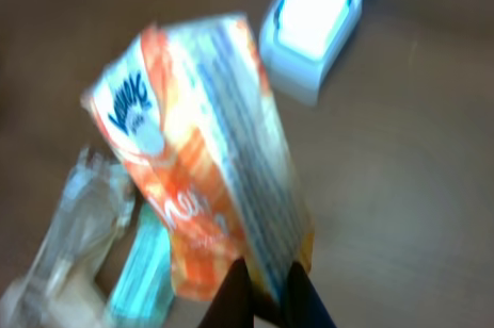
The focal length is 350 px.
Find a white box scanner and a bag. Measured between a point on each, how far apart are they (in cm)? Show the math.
White box scanner: pixel (315, 10), depth ≈ 38.0 cm
Bag: pixel (236, 219), depth ≈ 8.0 cm
Difference in the image plane ≈ 17.9 cm
Depth difference = 38.0 - 8.0 = 30.0 cm
Total distance = √(difference in the image plane² + depth difference²) = √(17.9² + 30.0²) = 34.9 cm
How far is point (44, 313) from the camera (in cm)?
39.4
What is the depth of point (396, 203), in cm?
38.2
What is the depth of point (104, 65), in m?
0.481
